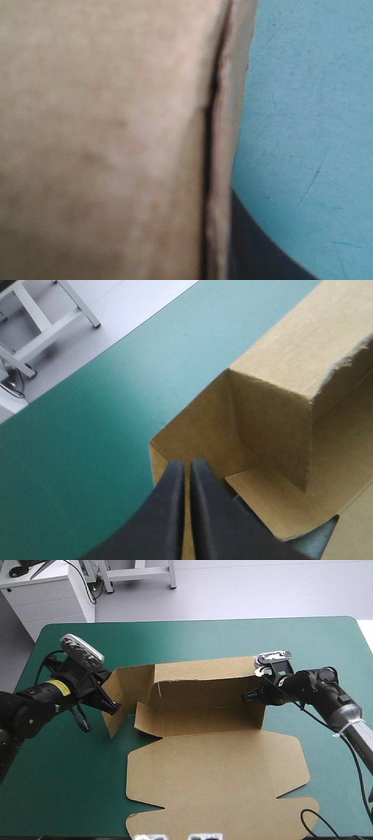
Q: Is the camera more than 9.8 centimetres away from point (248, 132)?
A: Yes
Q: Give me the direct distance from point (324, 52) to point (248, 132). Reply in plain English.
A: distance from point (324, 52) to point (248, 132) is roughly 7.6 centimetres
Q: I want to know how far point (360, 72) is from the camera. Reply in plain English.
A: Looking through the camera, point (360, 72) is about 22.9 centimetres away.
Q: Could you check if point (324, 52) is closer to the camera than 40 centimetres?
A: Yes
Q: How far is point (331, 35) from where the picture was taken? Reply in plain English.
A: The depth of point (331, 35) is 23.3 centimetres.
